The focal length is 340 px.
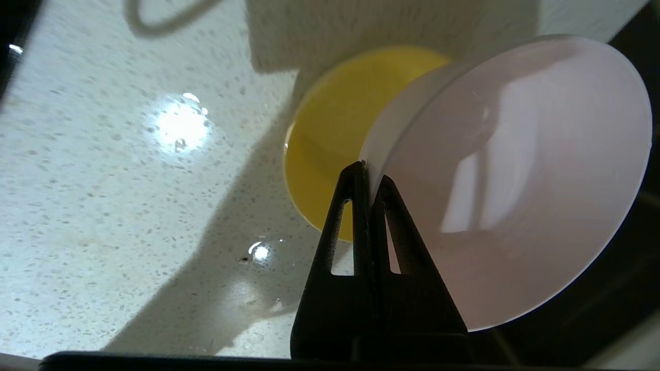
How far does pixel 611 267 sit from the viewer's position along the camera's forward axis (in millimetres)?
592

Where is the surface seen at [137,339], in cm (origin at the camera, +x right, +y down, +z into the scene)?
(-16.2, 12.5, 27.7)

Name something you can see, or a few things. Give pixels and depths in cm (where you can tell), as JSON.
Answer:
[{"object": "pale pink bowl", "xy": [515, 180], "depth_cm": 17.3}, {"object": "yellow bowl", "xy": [330, 128]}]

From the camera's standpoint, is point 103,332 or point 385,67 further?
point 103,332

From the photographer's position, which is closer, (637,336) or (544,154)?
(544,154)

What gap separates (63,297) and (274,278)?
0.15m

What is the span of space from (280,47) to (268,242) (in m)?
0.14

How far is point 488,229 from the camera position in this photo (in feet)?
0.59

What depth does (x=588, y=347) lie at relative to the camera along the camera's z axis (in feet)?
1.86

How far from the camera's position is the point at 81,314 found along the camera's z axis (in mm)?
251

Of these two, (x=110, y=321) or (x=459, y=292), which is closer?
(x=459, y=292)

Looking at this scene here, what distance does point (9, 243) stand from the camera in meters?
0.21

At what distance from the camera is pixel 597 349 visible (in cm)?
55.9

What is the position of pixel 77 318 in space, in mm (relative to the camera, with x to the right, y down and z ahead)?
(-193, 98, 252)

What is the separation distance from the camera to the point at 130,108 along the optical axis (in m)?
0.19

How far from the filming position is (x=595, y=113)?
13.4 cm

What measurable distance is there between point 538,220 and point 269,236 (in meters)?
0.18

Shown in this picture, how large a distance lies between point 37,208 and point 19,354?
0.14m
